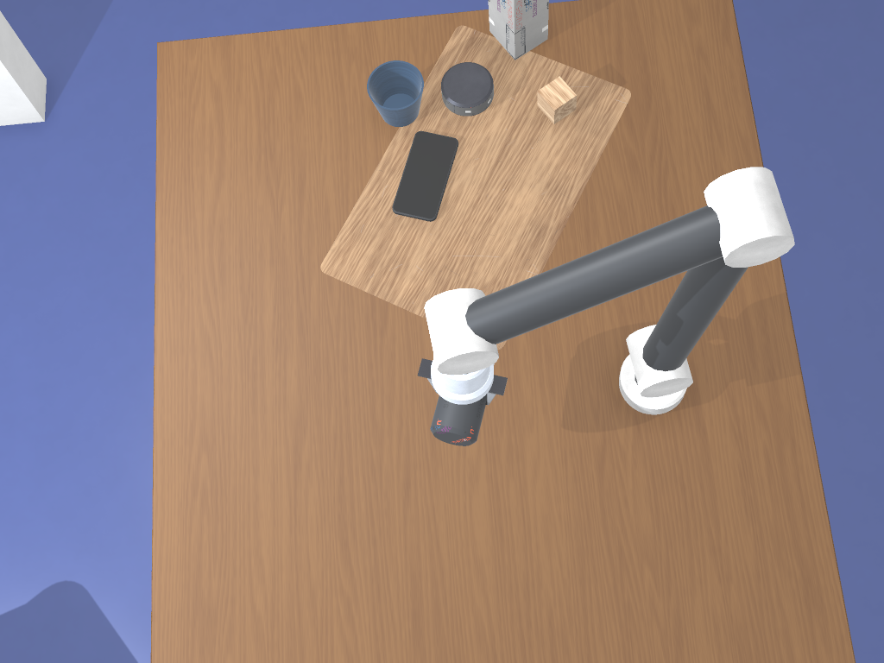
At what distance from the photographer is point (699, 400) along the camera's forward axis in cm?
180.2

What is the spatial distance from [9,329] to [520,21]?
4.625ft

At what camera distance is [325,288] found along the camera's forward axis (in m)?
1.90

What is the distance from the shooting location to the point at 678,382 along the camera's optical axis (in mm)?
1692

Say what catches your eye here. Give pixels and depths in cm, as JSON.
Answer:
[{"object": "cube", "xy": [556, 100], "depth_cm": 194.0}, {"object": "cup", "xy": [396, 91], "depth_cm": 200.6}]

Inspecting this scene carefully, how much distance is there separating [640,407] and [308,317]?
0.52m

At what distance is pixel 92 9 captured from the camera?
2.98 metres

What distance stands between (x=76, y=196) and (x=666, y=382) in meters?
1.65

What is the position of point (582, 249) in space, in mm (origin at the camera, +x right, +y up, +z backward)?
(217, 126, -1897)

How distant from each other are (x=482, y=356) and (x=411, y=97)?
699 millimetres

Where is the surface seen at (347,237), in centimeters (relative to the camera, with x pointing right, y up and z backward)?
(-14.9, 14.8, -193.0)

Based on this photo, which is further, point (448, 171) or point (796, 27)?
point (796, 27)

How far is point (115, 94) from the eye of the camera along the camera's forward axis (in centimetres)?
289.0

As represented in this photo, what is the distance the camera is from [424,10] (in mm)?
2915

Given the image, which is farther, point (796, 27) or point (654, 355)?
point (796, 27)

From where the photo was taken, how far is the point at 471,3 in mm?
2914

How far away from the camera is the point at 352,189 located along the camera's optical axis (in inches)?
77.14

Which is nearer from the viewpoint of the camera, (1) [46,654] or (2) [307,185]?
(2) [307,185]
